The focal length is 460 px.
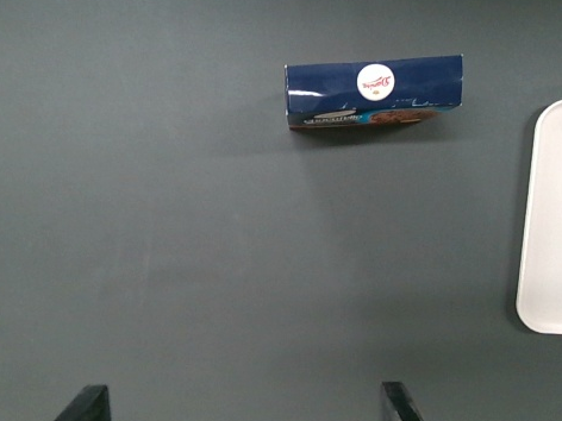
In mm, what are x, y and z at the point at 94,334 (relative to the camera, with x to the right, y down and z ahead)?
(-216, 144, 522)

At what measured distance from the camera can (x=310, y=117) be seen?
43.1 cm

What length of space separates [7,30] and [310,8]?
330 millimetres

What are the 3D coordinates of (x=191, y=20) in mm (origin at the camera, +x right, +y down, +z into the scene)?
(-98, -205, 509)

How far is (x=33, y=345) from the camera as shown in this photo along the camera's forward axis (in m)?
0.524

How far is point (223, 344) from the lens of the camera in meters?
0.523

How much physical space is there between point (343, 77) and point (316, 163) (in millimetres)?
131

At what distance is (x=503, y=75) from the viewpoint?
1.680 ft

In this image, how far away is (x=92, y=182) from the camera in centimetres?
51.5

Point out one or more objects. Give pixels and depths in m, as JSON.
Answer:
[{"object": "box", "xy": [376, 93], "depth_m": 0.401}]

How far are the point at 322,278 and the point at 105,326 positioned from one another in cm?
25.5

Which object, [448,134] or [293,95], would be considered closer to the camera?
[293,95]

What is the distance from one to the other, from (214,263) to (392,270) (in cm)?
20.1

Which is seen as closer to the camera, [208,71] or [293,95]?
[293,95]

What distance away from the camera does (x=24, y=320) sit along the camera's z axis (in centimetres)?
52.3

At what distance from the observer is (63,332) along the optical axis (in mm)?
523

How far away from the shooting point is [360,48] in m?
0.510
